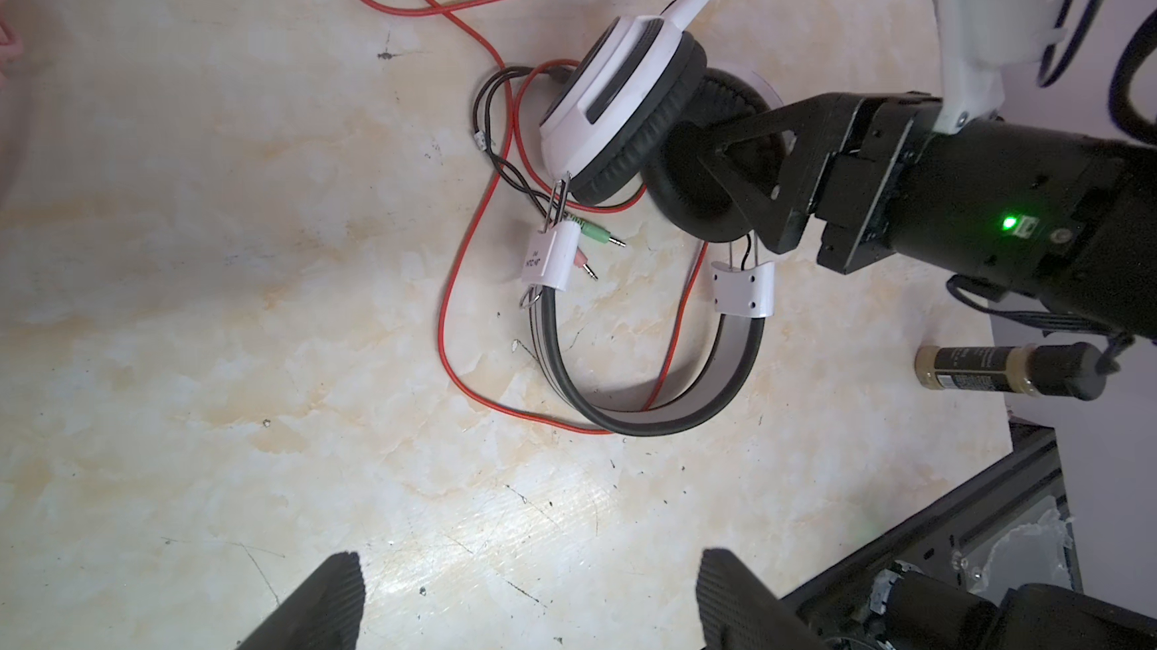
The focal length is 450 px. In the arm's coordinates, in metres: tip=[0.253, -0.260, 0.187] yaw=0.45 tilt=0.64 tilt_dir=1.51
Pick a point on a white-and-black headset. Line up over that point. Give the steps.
White-and-black headset: at (641, 89)
Where the gripper would land: (416, 445)
Offset right in the image ≈ 0.096 m
Offset up in the image ≈ 0.171 m
Image right, in the arm's axes = (cos(yaw), sin(yaw)) = (cos(0.45), sin(0.45)) = (0.900, 0.435)
Image up, in the arm's axes = (-sin(yaw), cos(yaw)) = (-0.435, 0.900)
Move = offset right × image right + offset up × image up = 0.096 × (0.900, 0.435) + 0.171 × (-0.435, 0.900) = (0.012, 0.196) m
New position = tip + move = (0.253, -0.260) + (0.012, 0.196) = (0.265, -0.064) m
Distance to move = √(0.012² + 0.196²) = 0.196 m
Already lined up (within 0.02 m)? 0.196 ≥ 0.02, so no
